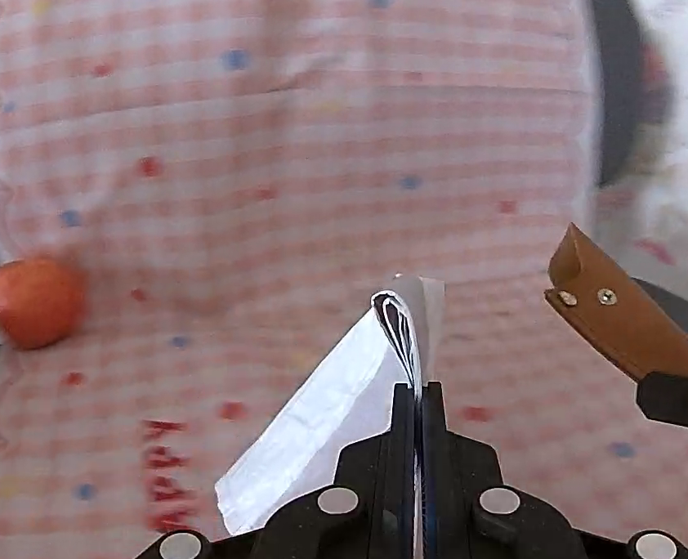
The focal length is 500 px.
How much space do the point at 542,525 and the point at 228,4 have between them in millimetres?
365

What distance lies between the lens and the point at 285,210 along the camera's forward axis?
1.346 ft

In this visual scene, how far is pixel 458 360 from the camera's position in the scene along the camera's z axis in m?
0.355

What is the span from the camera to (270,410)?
0.952 feet

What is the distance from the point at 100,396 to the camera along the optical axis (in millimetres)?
299

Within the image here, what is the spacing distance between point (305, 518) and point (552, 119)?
0.477 m

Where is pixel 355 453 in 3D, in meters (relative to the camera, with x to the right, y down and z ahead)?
(0.002, 0.034, 0.094)

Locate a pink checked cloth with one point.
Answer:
(279, 112)

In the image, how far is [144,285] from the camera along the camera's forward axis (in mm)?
398

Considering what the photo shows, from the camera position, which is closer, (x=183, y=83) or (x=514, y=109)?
(x=183, y=83)

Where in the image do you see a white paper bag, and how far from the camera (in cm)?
(328, 422), 13.9 cm

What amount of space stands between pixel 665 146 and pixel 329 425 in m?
0.724

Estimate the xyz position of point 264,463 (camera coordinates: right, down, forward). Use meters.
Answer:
(-0.027, 0.058, 0.153)

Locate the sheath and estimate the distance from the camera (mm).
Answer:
(623, 324), 173 mm

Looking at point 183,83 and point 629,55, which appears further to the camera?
point 629,55

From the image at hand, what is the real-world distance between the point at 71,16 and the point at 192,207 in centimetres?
18.0

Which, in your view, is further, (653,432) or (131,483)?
(653,432)

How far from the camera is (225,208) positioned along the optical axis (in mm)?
381

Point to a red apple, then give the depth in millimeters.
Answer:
(36, 301), 326 millimeters

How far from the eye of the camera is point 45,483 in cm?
23.1

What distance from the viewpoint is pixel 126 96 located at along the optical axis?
1.059 ft
